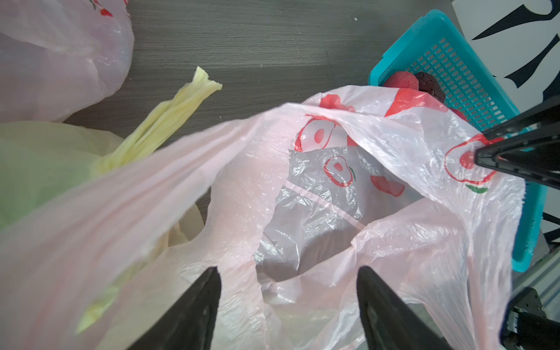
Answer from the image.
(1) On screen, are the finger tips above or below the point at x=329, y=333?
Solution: above
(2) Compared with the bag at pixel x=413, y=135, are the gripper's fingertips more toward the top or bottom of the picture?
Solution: bottom
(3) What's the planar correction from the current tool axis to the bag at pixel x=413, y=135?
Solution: right: 11.9 centimetres, up: 3.3 centimetres
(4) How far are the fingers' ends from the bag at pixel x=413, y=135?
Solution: ~16.6 centimetres
